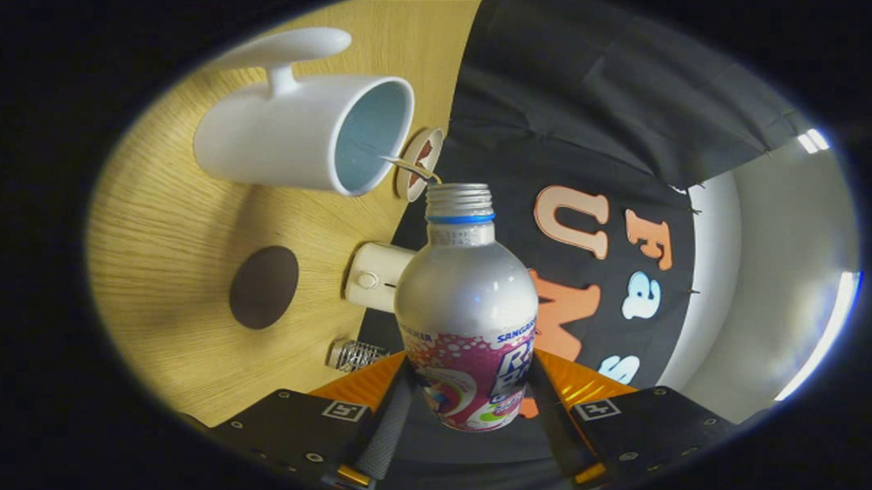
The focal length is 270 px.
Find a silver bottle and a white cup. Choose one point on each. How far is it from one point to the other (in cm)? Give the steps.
Silver bottle: pixel (466, 292), depth ≈ 9.6 cm
White cup: pixel (297, 133), depth ≈ 8.7 cm
Gap across the image ≈ 10.8 cm
Depth gap = 9.6 - 8.7 = 0.9 cm
Distance = sqrt(gap across the image^2 + depth gap^2) = sqrt(10.8^2 + 0.9^2) = 10.8 cm
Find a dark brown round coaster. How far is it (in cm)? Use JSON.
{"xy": [267, 274], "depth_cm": 20.2}
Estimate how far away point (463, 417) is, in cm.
12.0
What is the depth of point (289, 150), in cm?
9.3
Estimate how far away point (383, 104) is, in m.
0.13
